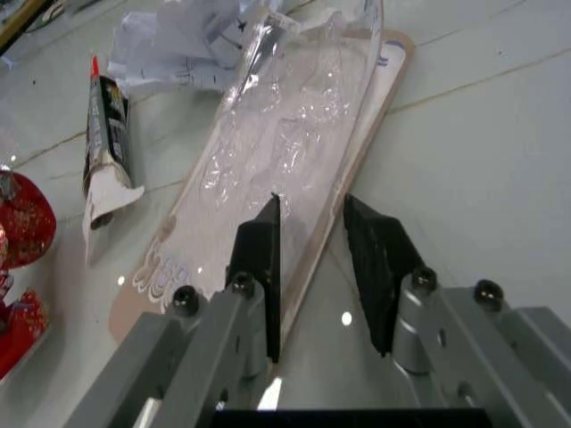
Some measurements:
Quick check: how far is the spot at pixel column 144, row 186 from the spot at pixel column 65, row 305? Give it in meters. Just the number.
0.08
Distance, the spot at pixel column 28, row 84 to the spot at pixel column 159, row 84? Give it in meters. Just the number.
0.51
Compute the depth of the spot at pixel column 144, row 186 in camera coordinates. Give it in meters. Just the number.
0.21
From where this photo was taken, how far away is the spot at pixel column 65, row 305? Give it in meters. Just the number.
0.19
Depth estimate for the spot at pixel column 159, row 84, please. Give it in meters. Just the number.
0.20
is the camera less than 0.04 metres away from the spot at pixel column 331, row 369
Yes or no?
no
